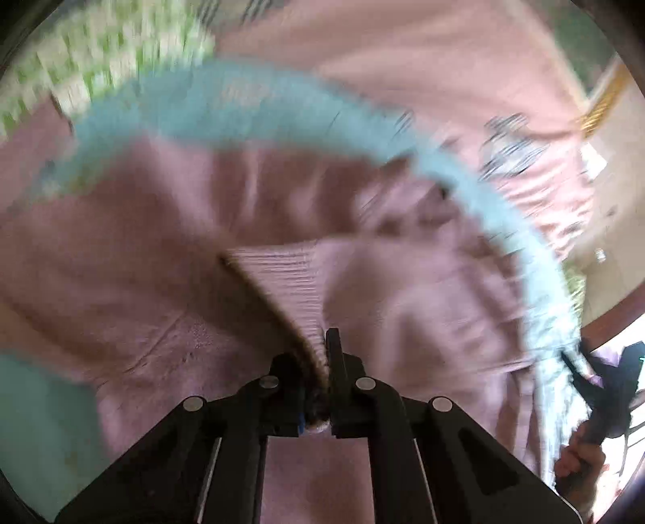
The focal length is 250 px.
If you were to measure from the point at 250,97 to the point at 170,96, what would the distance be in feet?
0.300

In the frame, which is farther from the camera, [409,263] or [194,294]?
[409,263]

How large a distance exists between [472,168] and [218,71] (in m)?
0.485

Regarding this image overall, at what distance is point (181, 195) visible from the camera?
0.123m

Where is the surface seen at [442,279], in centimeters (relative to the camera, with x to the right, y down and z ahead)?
(12.0, 0.9, 21.9)

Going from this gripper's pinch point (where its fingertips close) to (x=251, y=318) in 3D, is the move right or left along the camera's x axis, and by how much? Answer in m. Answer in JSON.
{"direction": "left", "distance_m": 0.036}

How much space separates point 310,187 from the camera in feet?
0.640

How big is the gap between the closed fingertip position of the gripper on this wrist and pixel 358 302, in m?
0.045

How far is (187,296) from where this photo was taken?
0.117 metres

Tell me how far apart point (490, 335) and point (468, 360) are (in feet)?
0.203

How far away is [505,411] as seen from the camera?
19.0 cm

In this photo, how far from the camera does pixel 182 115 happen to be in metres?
0.183

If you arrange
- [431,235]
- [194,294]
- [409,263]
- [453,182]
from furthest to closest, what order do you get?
[453,182] > [431,235] > [409,263] > [194,294]

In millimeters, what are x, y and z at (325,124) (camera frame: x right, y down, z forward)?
(9, -168, 253)

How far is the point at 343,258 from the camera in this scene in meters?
0.173

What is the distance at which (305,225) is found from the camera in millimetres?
178

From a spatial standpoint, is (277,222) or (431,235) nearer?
(277,222)

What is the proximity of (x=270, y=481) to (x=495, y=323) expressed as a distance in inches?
10.80

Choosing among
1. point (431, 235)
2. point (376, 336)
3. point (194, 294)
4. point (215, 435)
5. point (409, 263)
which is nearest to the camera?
point (215, 435)

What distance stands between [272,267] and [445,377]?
0.160 m

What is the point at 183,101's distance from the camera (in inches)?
7.36

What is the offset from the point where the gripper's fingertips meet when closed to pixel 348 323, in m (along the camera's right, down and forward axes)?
(0.019, -0.001, 0.024)

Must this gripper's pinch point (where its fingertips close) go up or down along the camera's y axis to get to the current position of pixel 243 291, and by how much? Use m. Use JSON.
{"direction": "up", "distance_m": 0.023}

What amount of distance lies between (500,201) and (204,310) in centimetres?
56.4

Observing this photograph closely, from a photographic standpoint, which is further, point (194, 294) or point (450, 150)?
point (450, 150)

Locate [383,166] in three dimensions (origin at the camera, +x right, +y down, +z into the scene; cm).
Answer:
(6.4, -10.2, 22.3)

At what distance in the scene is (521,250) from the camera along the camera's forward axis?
1.255 feet
